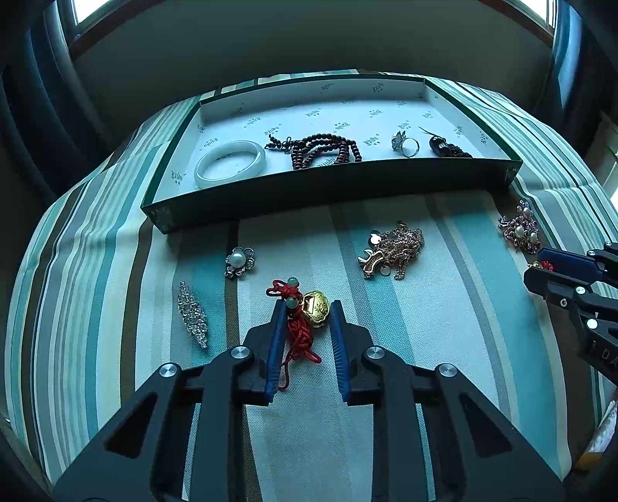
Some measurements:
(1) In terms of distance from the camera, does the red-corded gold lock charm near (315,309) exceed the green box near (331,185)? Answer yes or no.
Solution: no
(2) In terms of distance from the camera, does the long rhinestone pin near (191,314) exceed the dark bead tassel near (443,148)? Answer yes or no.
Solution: no
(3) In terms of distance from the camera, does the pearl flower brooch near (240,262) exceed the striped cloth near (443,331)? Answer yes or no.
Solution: yes
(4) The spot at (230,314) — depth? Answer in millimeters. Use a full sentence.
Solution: The distance between the lens and the spot at (230,314) is 131 mm.
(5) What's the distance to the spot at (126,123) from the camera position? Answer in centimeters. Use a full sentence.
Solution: From the lens, the spot at (126,123) is about 55.3 cm away.
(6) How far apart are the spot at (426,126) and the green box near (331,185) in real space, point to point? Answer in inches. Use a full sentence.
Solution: Between the spot at (426,126) and the green box near (331,185), the distance is 7.0 in.
